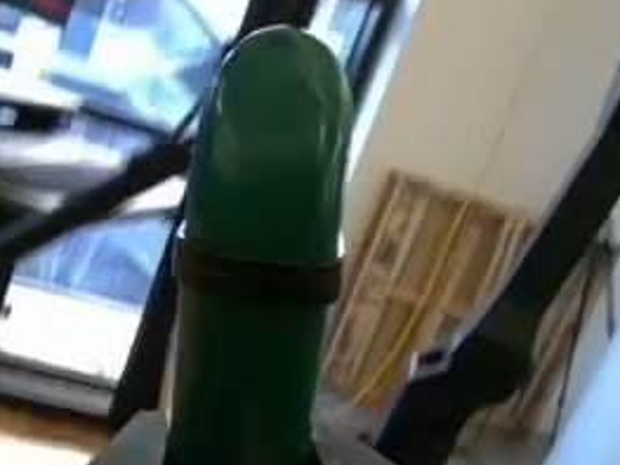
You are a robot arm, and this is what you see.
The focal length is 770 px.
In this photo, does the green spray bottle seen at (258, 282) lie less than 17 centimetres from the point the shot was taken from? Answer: Yes
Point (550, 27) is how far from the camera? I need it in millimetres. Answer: Its depth is about 3448 millimetres.
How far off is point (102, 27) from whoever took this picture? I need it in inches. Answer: The camera is 130.5 inches from point (102, 27).
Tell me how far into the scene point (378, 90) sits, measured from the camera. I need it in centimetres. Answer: Looks like 360.0 centimetres.
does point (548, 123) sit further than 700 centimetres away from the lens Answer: No
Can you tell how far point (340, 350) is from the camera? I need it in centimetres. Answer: I'd say 376.9 centimetres.
